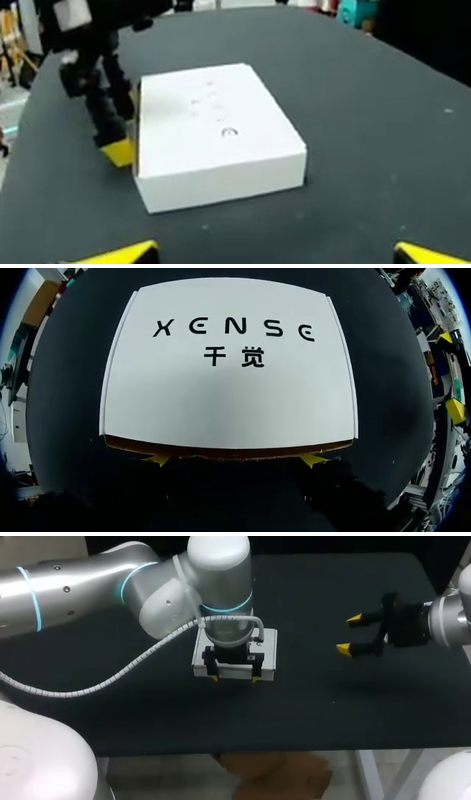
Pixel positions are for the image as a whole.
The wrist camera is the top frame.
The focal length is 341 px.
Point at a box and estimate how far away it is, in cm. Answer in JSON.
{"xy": [220, 132], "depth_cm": 30.1}
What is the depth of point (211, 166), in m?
0.26
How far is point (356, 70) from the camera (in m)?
0.56
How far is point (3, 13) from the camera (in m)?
2.03
